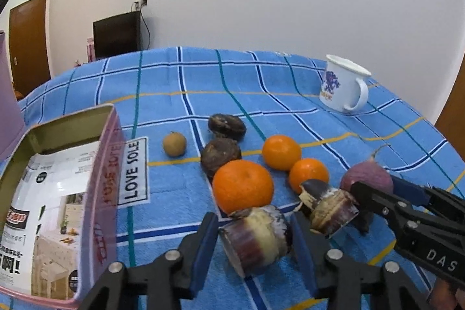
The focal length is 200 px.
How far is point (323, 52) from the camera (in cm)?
103.0
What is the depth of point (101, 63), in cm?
26.3
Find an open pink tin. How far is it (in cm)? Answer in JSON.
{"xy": [104, 192], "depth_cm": 11.7}
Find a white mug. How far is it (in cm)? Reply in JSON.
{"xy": [344, 88], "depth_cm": 31.9}
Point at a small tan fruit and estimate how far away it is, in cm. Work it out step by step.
Pixel: (174, 144)
Opposite edges: (174, 131), (174, 158)
Size in the image = 158 - 131 = 27 px
Real size: about 2.7 cm
Distance from the camera = focal length * real size / size in the image = 200 * 2.7 / 27 = 20.0 cm
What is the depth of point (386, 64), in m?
0.91
